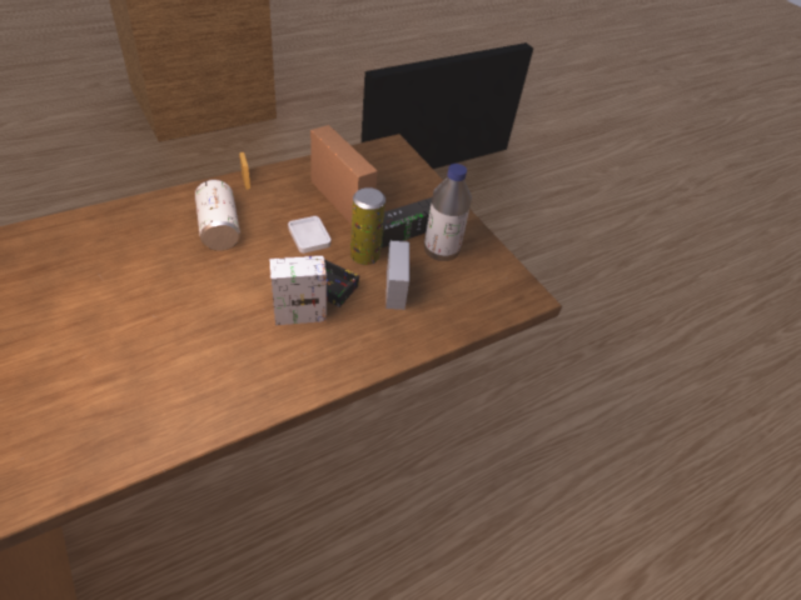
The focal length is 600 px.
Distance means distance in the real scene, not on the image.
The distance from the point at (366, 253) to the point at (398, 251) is 7.1 centimetres.
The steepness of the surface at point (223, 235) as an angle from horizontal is 90 deg.
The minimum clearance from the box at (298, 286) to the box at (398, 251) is 10.0 centimetres.
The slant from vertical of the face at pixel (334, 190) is 0 deg.
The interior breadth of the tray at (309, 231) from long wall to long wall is 5.2 centimetres.
